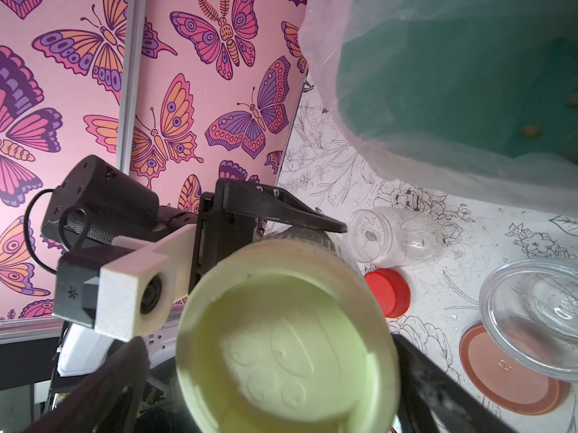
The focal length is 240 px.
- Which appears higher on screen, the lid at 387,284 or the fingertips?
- the lid at 387,284
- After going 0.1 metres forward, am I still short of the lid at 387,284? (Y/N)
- Y
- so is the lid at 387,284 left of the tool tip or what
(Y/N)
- N
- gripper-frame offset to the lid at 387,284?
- 0.183 metres right, 0.167 metres down, 0.222 metres forward
